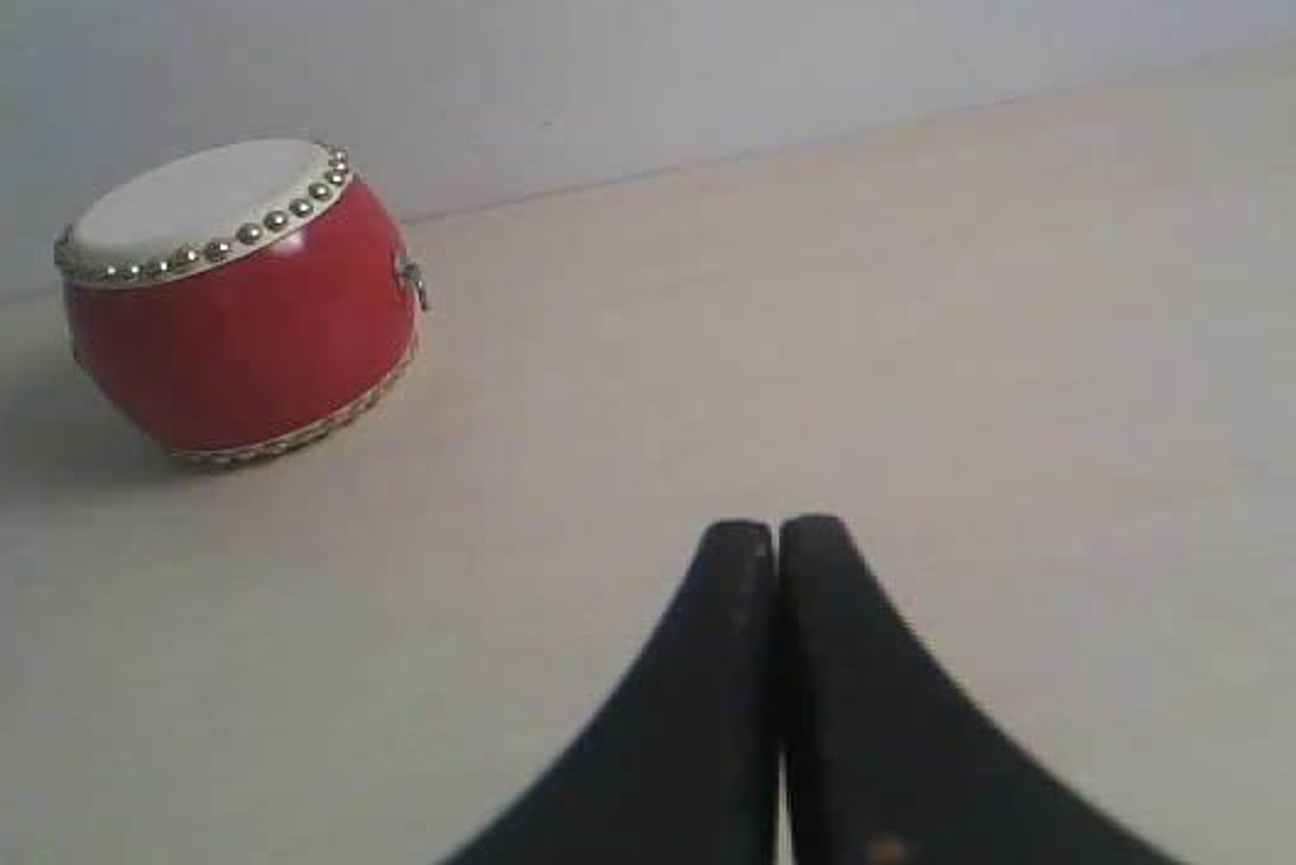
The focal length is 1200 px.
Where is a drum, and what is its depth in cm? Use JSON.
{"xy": [238, 285], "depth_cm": 47.6}
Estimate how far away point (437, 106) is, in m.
0.681
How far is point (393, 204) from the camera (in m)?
0.710
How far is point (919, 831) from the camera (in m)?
0.067
